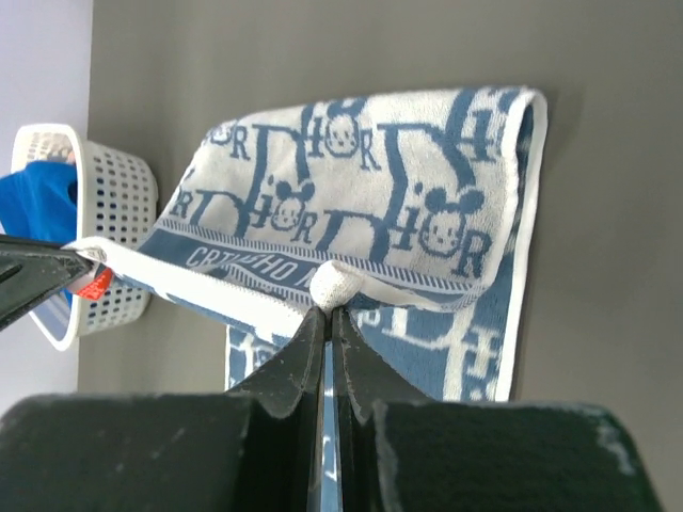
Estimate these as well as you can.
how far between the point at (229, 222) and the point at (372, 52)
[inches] Somewhere around 6.2 in.
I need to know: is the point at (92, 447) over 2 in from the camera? no
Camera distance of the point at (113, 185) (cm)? 42.4 cm or so.
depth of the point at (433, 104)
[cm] 21.7 cm from the camera.
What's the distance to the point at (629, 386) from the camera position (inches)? Maybe 6.7 in.
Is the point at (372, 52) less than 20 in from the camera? yes
